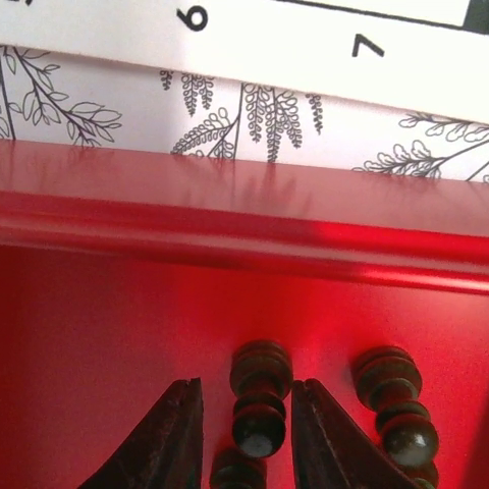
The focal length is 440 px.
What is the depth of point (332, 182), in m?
0.09
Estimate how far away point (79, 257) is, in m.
0.11
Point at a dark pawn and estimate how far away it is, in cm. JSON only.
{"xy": [261, 374], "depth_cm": 10.5}
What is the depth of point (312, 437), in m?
0.07
